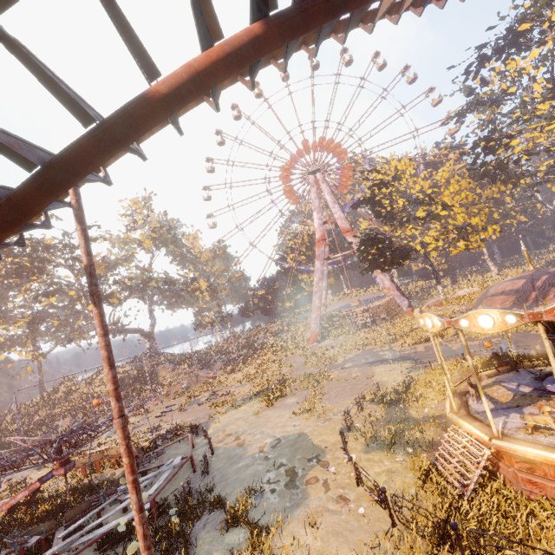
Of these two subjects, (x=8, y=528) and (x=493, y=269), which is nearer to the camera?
(x=8, y=528)

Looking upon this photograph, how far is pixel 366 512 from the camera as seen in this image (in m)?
8.57

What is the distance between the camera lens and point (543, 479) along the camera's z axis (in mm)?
7457

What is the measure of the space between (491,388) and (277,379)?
17697mm

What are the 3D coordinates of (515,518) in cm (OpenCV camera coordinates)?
(626, 632, 729)

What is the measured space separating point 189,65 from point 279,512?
1235 centimetres

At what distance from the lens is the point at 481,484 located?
8484mm

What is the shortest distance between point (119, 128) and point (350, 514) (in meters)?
11.4

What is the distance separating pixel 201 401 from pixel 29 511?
1483 cm

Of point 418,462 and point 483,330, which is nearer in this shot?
point 483,330

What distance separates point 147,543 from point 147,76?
6243 mm

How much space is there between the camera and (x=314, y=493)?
10.0m

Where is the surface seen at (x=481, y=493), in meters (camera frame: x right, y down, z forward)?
(6.04, 6.40, 8.20)

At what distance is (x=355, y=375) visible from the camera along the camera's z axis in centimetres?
2100

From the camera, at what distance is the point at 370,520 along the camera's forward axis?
8.21 metres

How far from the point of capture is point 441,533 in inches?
259

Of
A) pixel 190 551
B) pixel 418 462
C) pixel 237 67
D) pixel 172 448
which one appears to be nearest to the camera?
pixel 237 67

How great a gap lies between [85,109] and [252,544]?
11472 millimetres

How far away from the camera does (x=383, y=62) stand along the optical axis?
148ft

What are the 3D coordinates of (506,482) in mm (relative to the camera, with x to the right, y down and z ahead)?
(6955, 6219, 8414)

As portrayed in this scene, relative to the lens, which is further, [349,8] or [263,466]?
[263,466]

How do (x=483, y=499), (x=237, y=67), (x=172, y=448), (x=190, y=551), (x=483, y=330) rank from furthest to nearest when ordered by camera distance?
(x=172, y=448) → (x=190, y=551) → (x=483, y=499) → (x=483, y=330) → (x=237, y=67)

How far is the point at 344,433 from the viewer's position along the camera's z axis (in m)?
13.5
